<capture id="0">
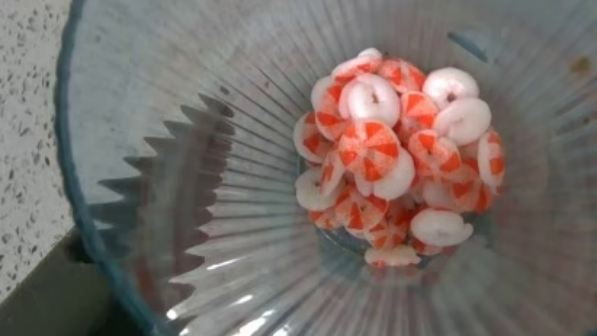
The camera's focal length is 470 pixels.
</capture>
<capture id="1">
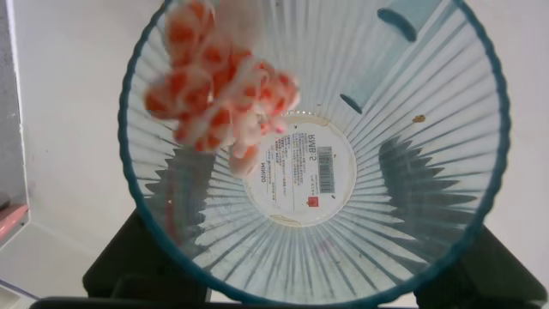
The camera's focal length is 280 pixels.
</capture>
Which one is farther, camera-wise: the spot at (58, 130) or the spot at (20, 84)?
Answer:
The spot at (58, 130).
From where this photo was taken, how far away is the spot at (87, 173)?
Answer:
19.9 inches.
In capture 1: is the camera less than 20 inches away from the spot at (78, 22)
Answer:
Yes.
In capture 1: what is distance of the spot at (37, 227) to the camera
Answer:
30.2 inches.
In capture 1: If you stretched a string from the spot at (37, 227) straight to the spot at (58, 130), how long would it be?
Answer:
21.2 inches.
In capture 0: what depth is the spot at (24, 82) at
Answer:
7.9 inches.
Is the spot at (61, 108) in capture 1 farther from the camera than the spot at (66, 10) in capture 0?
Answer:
Yes.
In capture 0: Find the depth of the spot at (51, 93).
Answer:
7.9 inches.
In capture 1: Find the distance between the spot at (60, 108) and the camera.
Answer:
14.5 inches.
